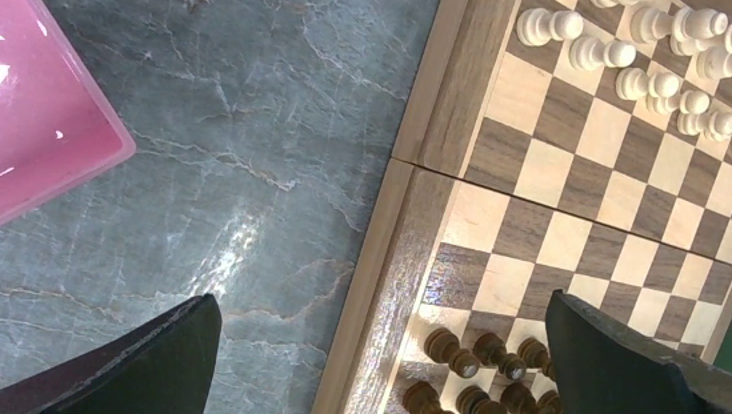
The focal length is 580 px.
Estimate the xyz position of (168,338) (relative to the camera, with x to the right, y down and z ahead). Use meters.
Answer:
(-0.039, 0.026, 0.114)

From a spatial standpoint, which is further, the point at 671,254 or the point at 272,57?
the point at 671,254

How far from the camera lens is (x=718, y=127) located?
12.60 inches

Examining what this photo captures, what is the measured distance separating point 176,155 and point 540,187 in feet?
0.545

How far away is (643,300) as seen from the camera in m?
0.336

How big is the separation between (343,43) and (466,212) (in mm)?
91

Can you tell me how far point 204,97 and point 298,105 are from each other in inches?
1.48

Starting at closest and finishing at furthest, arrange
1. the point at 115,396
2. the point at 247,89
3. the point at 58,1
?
the point at 115,396 < the point at 58,1 < the point at 247,89

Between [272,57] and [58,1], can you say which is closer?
[58,1]

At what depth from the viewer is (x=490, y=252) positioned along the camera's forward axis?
27.2cm

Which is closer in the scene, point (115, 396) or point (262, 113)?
point (115, 396)

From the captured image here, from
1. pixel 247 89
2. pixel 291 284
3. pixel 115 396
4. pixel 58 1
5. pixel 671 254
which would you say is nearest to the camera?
pixel 115 396

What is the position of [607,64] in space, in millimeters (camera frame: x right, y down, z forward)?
(110, -65, 261)

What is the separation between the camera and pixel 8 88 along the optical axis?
194 millimetres

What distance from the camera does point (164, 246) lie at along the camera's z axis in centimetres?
23.1

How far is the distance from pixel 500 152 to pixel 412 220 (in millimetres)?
52

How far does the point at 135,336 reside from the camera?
0.368ft

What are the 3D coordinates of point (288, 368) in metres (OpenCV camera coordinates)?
(-0.036, 0.076, 0.269)

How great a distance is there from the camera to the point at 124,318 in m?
0.230

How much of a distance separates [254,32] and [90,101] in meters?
0.065

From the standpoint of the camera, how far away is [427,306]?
263mm

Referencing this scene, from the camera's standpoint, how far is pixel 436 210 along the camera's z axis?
253 mm

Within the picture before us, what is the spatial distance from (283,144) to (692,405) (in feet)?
0.628
